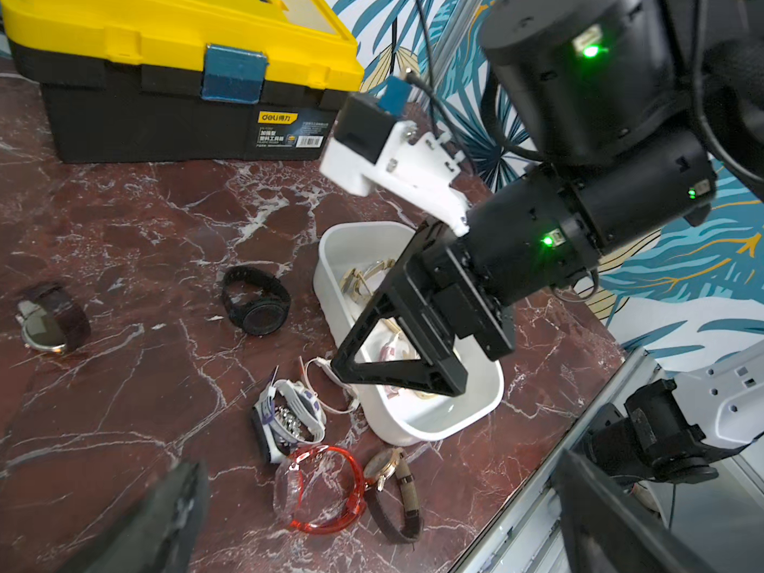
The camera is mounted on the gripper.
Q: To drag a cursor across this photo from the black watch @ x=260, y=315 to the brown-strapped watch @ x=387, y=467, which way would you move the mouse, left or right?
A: Right.
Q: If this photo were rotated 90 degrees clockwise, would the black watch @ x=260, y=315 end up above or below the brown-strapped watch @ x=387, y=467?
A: Above.
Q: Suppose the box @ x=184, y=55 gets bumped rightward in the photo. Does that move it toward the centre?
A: Yes.
